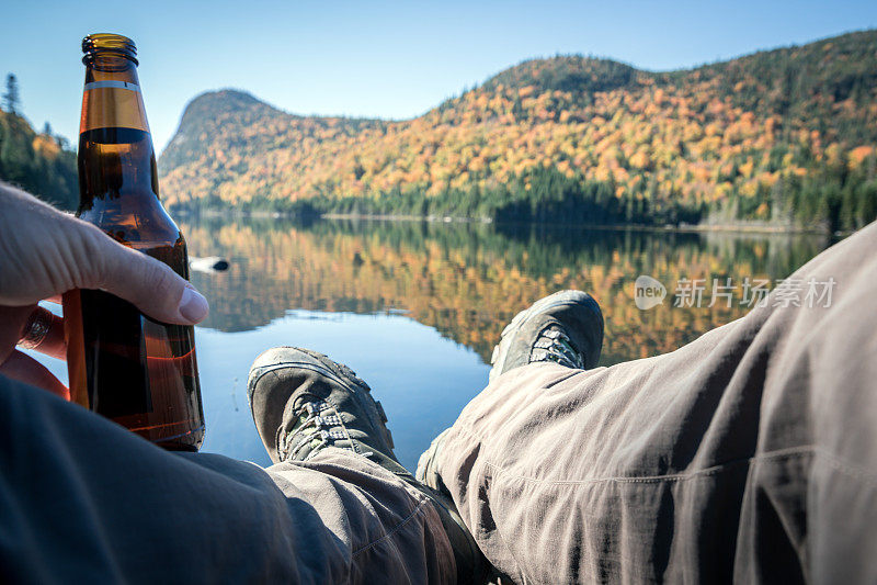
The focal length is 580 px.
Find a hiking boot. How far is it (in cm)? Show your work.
Position in the image: (553, 334)
Endpoints: (490, 360), (602, 316)
Apparent span = √((602 - 490)² + (360 - 316)²) = 120 px
Real span ≈ 11.5 cm
Distance from the camera = focal length × real span / apparent span = 580 × 11.5 / 120 = 55.6 cm
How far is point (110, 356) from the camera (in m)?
0.268
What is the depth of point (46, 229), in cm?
25.1
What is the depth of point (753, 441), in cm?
25.2
